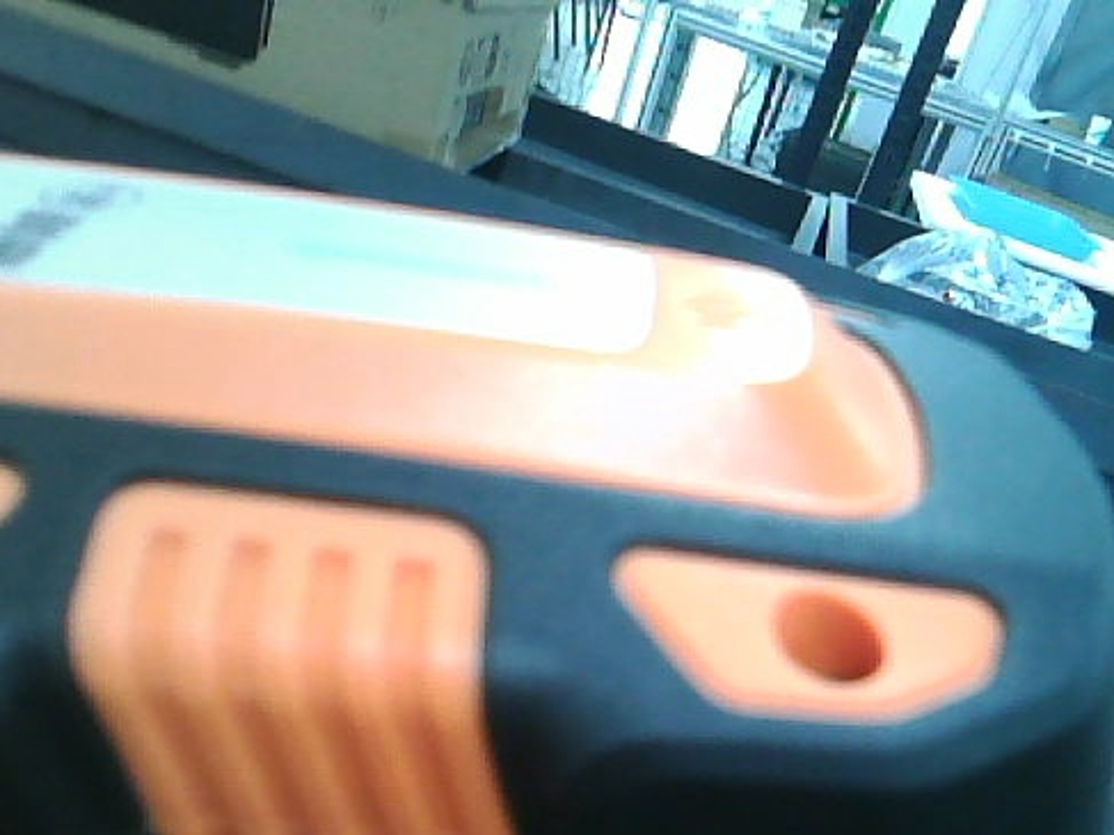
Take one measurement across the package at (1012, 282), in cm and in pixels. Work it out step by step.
Real size ≈ 25.2 cm
Edges: (900, 244), (1095, 311)
Size in pixels = sqrt((1095 - 900)^2 + (311 - 244)^2) = 206 px
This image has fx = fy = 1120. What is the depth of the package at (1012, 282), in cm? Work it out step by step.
Depth = focal length * real size / size in pixels = 1120 * 25.2 / 206 = 137.0 cm
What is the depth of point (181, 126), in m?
0.678
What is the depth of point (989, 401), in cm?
7.5
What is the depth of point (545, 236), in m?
0.094
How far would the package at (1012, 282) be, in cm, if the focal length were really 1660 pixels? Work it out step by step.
Depth = focal length * real size / size in pixels = 1660 * 25.2 / 206 = 203.1 cm
